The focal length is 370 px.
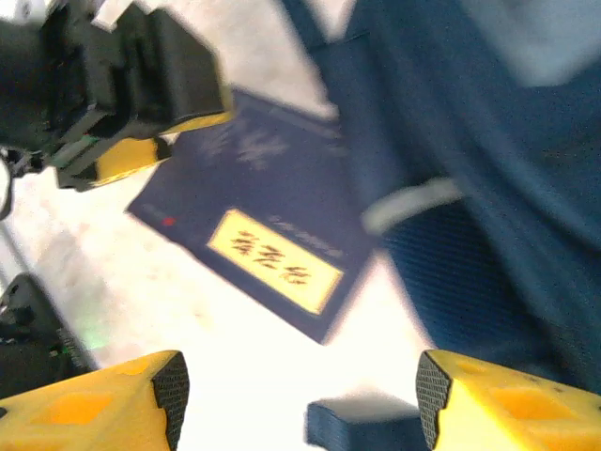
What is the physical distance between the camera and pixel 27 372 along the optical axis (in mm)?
282

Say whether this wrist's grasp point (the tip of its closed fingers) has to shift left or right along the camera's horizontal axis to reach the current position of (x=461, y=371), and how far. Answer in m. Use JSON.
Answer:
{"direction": "right", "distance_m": 0.033}

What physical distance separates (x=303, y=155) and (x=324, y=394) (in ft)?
0.520

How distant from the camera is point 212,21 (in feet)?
1.079

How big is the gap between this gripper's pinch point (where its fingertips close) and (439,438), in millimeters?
34

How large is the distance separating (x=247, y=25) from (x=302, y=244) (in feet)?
0.649

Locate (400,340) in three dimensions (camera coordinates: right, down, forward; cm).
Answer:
(5.9, 6.6, 21.9)

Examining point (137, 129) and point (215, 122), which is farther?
point (215, 122)

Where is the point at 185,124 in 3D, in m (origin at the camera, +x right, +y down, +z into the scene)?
(-0.060, -0.054, 0.190)

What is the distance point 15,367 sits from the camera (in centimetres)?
27.7

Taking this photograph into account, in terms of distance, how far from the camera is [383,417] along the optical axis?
20.8 cm

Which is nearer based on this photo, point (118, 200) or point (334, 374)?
point (334, 374)

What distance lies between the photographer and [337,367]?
0.230 m

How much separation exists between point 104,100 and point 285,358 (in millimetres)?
181

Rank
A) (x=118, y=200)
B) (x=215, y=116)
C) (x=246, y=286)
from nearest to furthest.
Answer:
(x=215, y=116)
(x=246, y=286)
(x=118, y=200)

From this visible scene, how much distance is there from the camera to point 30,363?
28.8 cm

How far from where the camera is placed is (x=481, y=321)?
0.543 ft

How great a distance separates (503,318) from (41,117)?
0.736ft

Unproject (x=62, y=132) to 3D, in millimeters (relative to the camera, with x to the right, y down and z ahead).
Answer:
(-106, -43, 163)

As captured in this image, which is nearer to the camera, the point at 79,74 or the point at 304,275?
the point at 79,74

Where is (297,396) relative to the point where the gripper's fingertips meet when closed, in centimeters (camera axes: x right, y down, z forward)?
(-0.3, 7.2, 14.3)

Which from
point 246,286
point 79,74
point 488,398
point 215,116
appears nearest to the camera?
point 488,398

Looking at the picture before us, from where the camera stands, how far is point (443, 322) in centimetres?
17.2

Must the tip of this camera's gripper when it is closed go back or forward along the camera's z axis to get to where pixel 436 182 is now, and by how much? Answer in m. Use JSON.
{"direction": "forward", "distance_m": 0.094}

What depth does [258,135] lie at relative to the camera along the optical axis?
0.279m

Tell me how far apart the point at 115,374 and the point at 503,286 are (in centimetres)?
15.8

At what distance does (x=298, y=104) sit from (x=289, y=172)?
5.4 centimetres
